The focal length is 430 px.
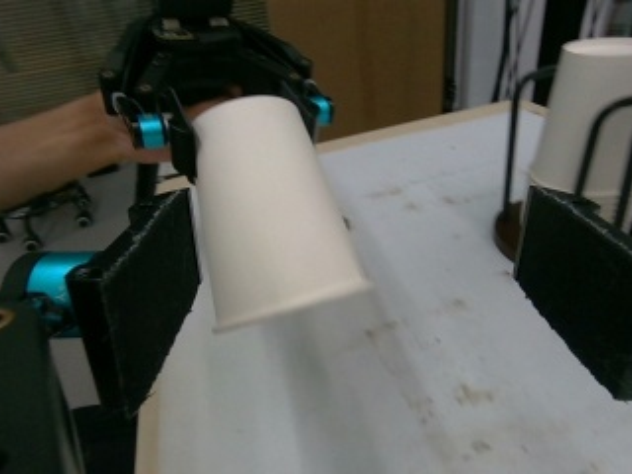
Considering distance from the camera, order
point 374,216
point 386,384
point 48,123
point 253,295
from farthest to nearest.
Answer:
1. point 374,216
2. point 48,123
3. point 386,384
4. point 253,295

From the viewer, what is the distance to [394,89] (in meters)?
1.995

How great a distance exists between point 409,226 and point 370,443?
213 millimetres

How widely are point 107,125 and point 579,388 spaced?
352 millimetres

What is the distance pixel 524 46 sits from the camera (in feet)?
4.291

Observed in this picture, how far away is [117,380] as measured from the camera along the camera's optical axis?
71 mm

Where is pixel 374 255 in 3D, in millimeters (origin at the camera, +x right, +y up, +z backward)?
(49, -16, -364)

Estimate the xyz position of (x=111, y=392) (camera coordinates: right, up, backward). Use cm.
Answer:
(-3.4, -2.6, -7.2)

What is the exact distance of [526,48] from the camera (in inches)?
51.90

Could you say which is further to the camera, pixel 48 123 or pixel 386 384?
pixel 48 123

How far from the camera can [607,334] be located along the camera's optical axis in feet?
0.219

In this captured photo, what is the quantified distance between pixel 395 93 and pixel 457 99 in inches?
13.67

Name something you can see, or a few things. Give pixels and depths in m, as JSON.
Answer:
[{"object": "cup", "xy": [269, 208], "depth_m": 0.164}]

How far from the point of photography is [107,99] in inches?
8.31

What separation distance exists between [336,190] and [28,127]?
0.927ft

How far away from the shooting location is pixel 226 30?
25.3 cm

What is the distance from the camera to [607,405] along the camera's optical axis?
0.735 ft

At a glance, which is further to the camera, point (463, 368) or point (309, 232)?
point (463, 368)
